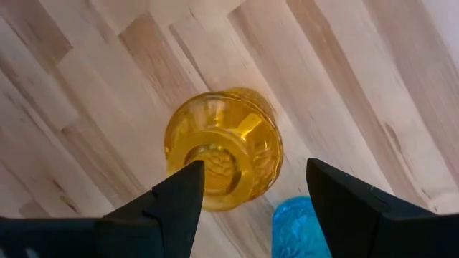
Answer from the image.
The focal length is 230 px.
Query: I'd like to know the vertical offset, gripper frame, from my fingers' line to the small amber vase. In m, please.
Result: up 0.016 m
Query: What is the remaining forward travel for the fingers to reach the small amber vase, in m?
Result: 0.006 m
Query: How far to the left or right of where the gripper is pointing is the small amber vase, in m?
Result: left 0.016 m
